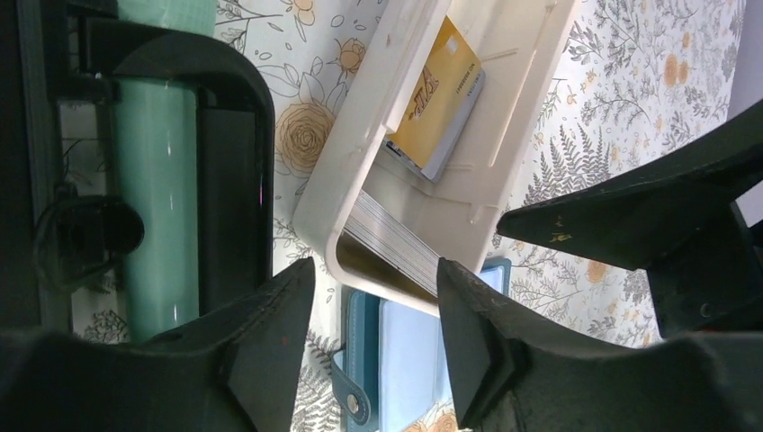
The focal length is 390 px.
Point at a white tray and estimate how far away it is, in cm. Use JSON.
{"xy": [515, 31], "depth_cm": 26.3}
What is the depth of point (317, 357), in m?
0.237
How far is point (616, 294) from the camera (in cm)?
46.9
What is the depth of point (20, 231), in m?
0.111
